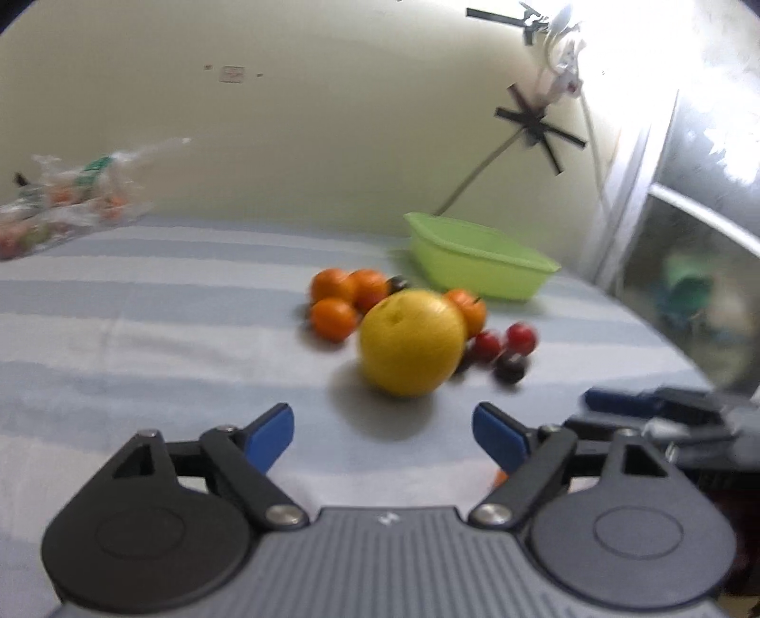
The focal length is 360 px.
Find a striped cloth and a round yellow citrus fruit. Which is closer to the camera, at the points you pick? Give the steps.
Striped cloth: pixel (172, 327), depth ≈ 22.6 cm
Round yellow citrus fruit: pixel (413, 335), depth ≈ 19.9 cm
Compare the depths: 19.9 < 22.6
Answer: round yellow citrus fruit
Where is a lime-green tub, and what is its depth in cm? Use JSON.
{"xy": [460, 254], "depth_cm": 34.9}
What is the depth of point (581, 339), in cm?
36.7
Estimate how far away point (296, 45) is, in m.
0.362
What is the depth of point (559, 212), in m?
0.647
